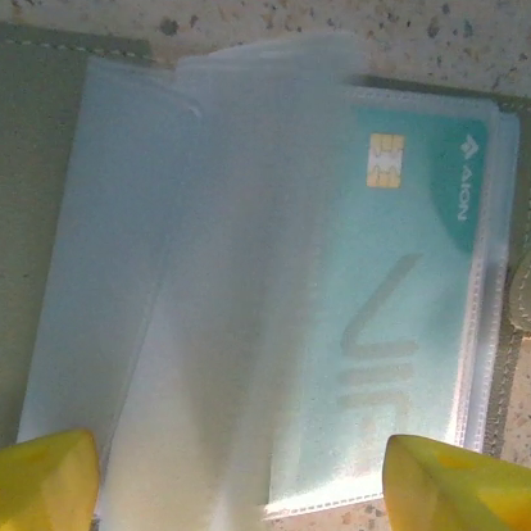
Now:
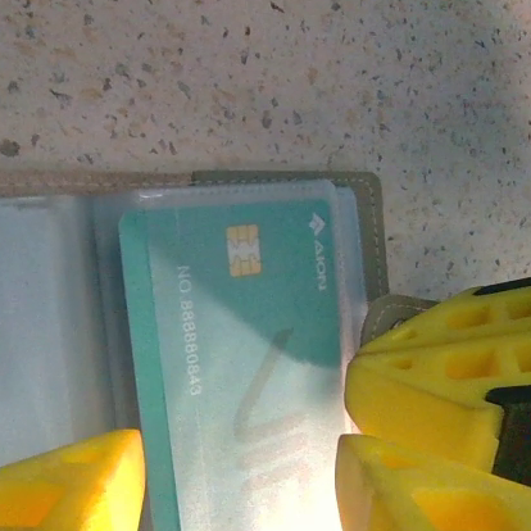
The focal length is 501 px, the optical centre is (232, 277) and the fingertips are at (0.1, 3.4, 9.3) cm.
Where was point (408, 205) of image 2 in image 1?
out of view
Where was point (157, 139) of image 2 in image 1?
[312, 35]
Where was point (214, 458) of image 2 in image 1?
[317, 366]
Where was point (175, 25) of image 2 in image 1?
out of view
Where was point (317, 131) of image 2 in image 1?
[488, 47]
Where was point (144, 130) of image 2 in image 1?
[301, 23]
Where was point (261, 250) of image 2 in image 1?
[403, 165]
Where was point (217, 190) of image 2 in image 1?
[368, 92]
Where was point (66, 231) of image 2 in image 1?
[204, 116]
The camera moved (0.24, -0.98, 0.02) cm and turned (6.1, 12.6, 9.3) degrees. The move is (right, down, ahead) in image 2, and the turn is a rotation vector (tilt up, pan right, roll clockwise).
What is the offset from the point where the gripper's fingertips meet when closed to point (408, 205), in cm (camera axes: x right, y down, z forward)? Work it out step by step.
Match in image 1: out of view, so can't triangulate
Depth ≈ 15.5 cm
Right of the camera = (x − centre x) × depth ÷ focal length = (408 − 232) × 15.5 ÷ 501 = 5.4 cm
Down from the camera = (y − centre y) × depth ÷ focal length = (205 − 277) × 15.5 ÷ 501 = -2.2 cm
Offset = (right, down, depth) − fingertips = (5.4, -2.2, 15.5) − (0.1, 3.4, 9.3) = (5.3, -5.6, 6.2) cm
Would closing now pinch that exact spot? no
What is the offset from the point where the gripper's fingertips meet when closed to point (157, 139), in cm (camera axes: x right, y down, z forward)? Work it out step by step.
Match in image 1: (312, 35)
Lens distortion: small
Without the rotation = (312, 35) rotated by (-6.1, -12.6, -9.3) degrees = (166, 98)
Parallax in y = 98 − 139 = -41 px
Pixels from centre = 98 − 277 = -179 px
Depth = (focal length × move down − pixels from centre × move ahead) ÷ parallax = (501 × (-0.98) − (-179) × 0.02) ÷ (-41) = (-490.98 − (-3.58)) ÷ (-41) = -487.4 ÷ (-41) = 11.9 cm
Right of the camera = (x − centre x) × depth ÷ focal length = (157 − 232) × 11.9 ÷ 501 = -1.8 cm
Down from the camera = (y − centre y) × depth ÷ focal length = (139 − 277) × 11.9 ÷ 501 = -3.3 cm
Offset = (right, down, depth) − fingertips = (-1.8, -3.3, 11.9) − (0.1, 3.4, 9.3) = (-1.9, -6.7, 2.6) cm
Would closing now pinch that exact spot? no
